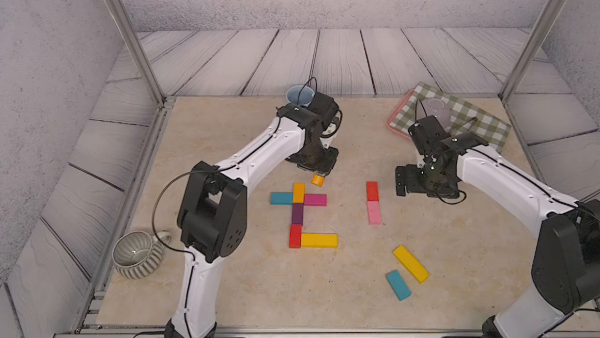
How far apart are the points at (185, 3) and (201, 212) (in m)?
0.677
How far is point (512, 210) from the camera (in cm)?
54.0
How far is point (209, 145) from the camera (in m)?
1.113
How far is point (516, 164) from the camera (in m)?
1.064
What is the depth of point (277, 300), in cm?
82.6
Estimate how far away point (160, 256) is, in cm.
85.5
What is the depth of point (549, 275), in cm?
47.4
